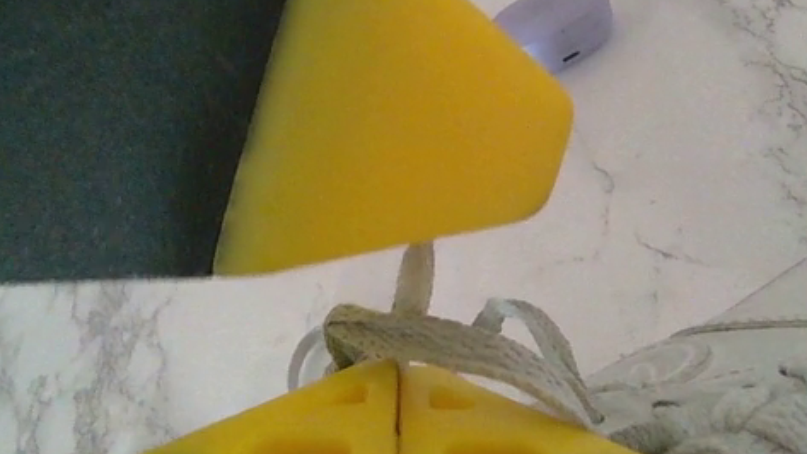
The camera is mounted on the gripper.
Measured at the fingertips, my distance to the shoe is 2.1 inches.
